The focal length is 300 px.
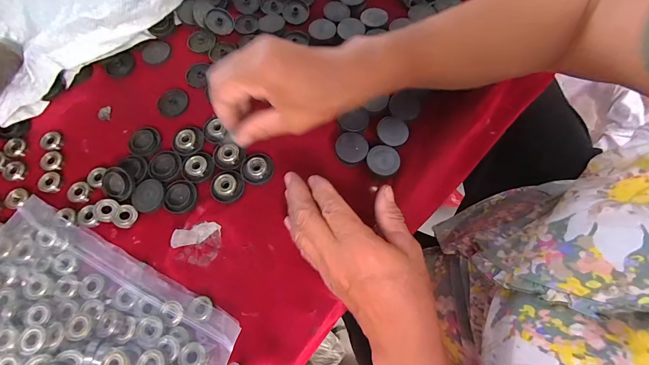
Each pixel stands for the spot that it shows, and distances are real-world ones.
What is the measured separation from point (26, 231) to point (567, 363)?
0.445m

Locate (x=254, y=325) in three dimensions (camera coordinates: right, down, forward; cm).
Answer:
(-6.1, 12.4, 26.4)

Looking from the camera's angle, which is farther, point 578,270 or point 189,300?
point 189,300

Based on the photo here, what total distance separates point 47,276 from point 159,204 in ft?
0.359

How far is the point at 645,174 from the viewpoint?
0.213 metres

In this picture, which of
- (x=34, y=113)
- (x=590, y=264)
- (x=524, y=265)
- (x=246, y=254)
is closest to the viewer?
(x=590, y=264)

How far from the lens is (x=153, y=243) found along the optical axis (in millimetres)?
290

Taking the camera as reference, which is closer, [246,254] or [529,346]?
[529,346]

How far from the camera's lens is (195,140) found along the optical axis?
0.322 meters

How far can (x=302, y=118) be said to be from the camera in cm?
24.4

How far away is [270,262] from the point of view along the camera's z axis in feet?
0.922

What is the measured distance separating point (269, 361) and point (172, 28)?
385 millimetres

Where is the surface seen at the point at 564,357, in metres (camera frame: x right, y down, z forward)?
(0.150, 0.109, 0.189)

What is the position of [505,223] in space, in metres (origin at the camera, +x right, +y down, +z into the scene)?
(0.201, 0.046, 0.337)

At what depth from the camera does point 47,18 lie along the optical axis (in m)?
0.323

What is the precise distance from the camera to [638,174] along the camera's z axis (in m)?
0.218

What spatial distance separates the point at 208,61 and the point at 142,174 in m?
0.155

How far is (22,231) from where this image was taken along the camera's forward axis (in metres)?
0.285

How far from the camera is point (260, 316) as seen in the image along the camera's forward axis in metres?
0.266

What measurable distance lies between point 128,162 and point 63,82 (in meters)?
0.125

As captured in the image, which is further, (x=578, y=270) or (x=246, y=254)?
(x=246, y=254)

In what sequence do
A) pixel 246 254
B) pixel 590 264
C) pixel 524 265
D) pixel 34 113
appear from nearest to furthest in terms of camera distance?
pixel 590 264 → pixel 524 265 → pixel 246 254 → pixel 34 113

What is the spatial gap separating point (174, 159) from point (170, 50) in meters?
0.148
